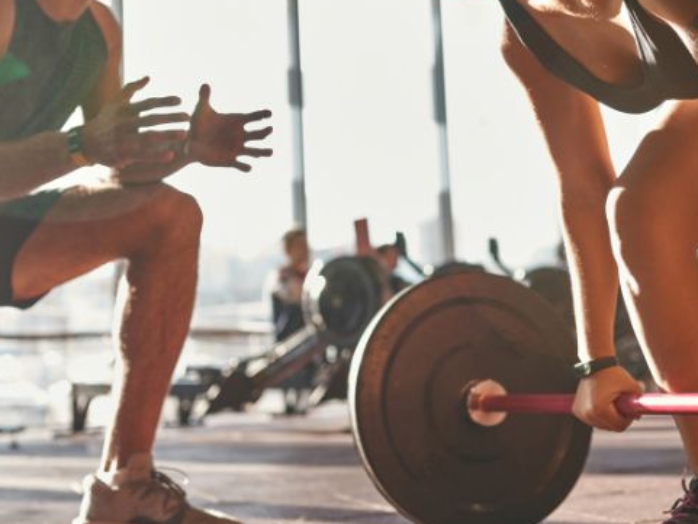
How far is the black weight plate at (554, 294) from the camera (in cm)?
500.0
